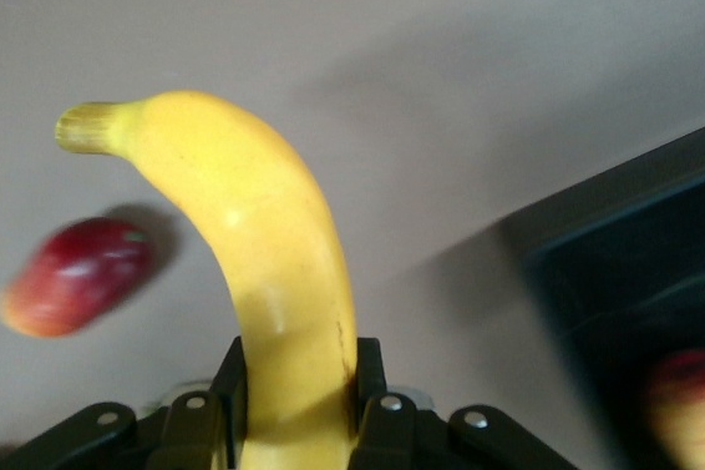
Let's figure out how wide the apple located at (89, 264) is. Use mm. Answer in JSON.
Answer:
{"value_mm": 62}
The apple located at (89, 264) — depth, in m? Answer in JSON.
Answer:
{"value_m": 0.312}
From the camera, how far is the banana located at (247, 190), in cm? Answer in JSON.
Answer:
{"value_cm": 13.0}
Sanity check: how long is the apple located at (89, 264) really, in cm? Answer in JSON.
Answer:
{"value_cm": 10.6}
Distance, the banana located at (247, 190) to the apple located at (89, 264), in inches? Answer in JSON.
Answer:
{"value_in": 9.2}
